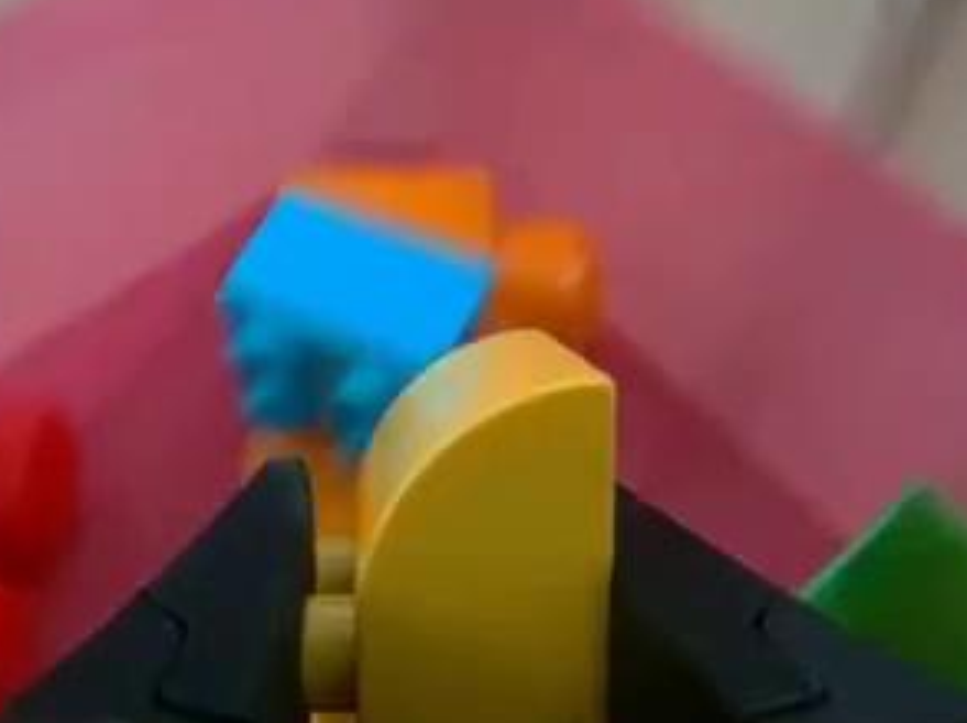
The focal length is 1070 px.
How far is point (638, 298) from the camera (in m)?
0.213
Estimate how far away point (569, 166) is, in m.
0.233
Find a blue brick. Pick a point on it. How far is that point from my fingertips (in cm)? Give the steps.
Where the fingertips would meet: pixel (429, 500), depth ≈ 11.0 cm
Blue brick: pixel (354, 302), depth ≈ 13.7 cm
Forward = object depth - fingertip depth = 13.7 - 11.0 = 2.7 cm
Right of the fingertips ≈ -0.7 cm
Down from the fingertips ≈ -2.0 cm
Total distance = √(forward² + right² + down²) = √(2.7² + (-0.7)² + (-2.0)²) = 3.4 cm
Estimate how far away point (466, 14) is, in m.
0.258
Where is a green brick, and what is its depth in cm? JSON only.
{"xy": [925, 585], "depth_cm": 14.5}
